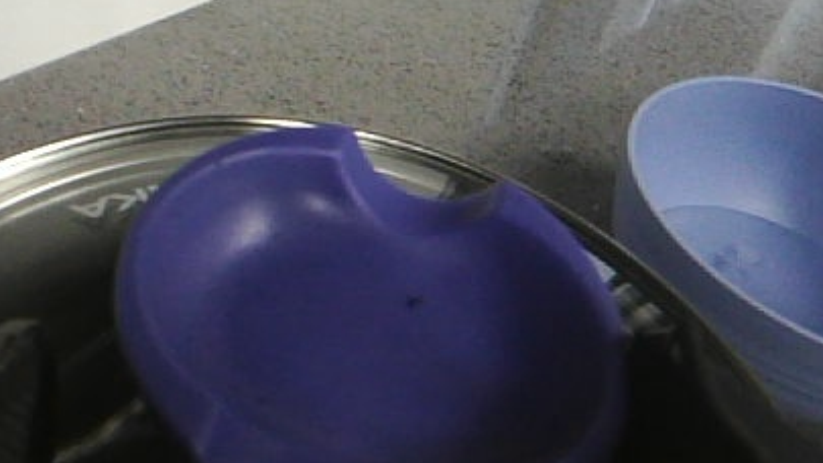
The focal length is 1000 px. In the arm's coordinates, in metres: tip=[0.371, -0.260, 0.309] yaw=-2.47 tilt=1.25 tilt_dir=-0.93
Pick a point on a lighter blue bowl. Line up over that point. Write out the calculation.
Lighter blue bowl: at (821, 236)
Spot straight below the gripper: (335, 411)
Gap right in the image ≈ 0.230 m
Gap up in the image ≈ 0.226 m
Image right, in the arm's axes = (cos(yaw), sin(yaw)) = (cos(-2.47), sin(-2.47)) = (-0.783, -0.622)
Image up, in the arm's axes = (-sin(yaw), cos(yaw)) = (0.622, -0.783)
Move = gap right × image right + gap up × image up = 0.230 × (-0.783, -0.622) + 0.226 × (0.622, -0.783) = (-0.040, -0.320) m
New position = tip + move = (0.371, -0.260) + (-0.040, -0.320) = (0.331, -0.580) m
Length of the move = √((-0.040)² + (-0.320)²) = 0.322 m
Lined up to begin with (within 0.02 m)? 0.322 ≥ 0.02, so no
